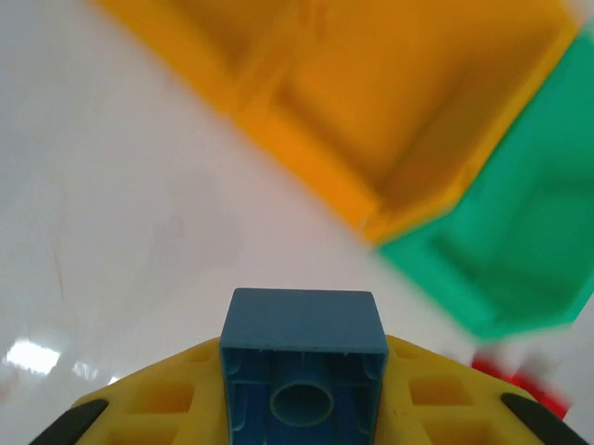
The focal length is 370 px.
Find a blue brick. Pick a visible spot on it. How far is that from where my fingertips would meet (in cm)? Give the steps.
Where the fingertips would meet: at (303, 357), depth ~ 9.4 cm
Blue brick: at (303, 352), depth ~ 6.8 cm
Ahead = object depth - fingertip depth = 6.8 - 9.4 = -2.6 cm
Right of the fingertips ~ 0.0 cm
Down from the fingertips ~ -1.1 cm
Straight-line distance = sqrt(ahead**2 + right**2 + down**2) = sqrt((-2.6)**2 + 0.0**2 + (-1.1)**2) = 2.8 cm
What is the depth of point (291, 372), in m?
0.067
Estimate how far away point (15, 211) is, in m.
0.211
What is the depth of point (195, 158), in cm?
23.6
